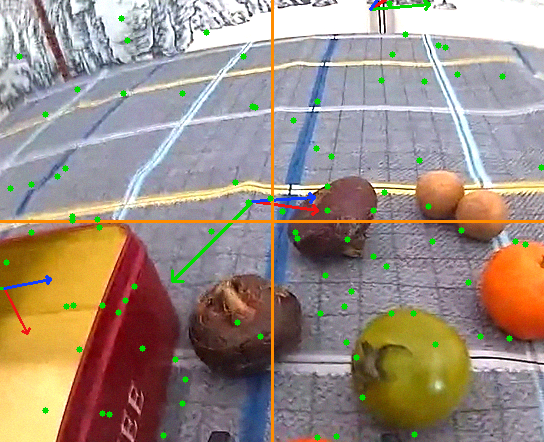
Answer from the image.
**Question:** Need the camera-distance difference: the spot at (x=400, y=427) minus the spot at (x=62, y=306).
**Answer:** About -7.3 centimeters.

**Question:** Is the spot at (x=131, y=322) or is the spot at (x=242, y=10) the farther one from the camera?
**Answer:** The spot at (x=242, y=10).

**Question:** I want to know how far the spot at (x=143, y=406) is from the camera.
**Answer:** About 13.5 centimeters.

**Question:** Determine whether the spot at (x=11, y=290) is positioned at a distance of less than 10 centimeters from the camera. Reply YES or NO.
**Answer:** NO.

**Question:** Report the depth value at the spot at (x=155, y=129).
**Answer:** About 35.4 centimeters.

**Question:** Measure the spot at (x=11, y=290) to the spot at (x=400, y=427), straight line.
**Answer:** About 19.3 centimeters.

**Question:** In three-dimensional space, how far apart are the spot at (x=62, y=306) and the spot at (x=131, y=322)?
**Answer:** About 8.7 centimeters.

